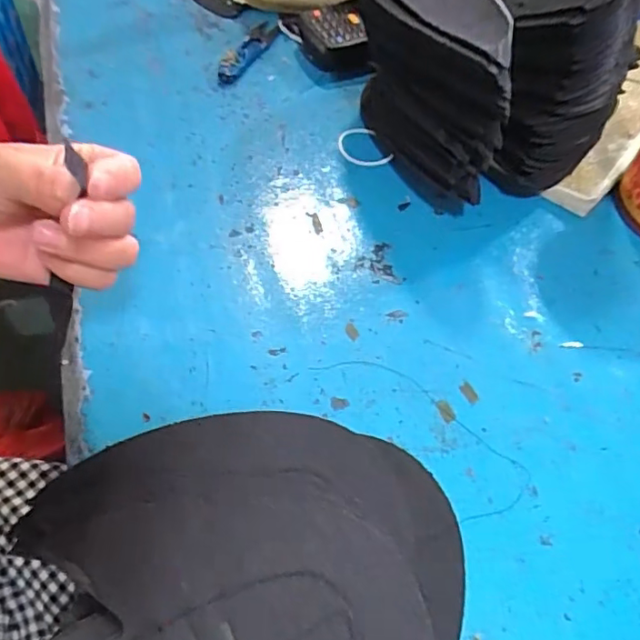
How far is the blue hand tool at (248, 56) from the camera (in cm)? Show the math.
Edges: (278, 21), (218, 82)
Actual size across the line of sight: about 7.8 cm
Size in pixels = sqrt((278 - 218)^2 + (82 - 21)^2) = 86 px
Focal length: about 560 px
Depth = focal length * actual size / size in pixels = 560 * 7.8 / 86 = 50.8 cm
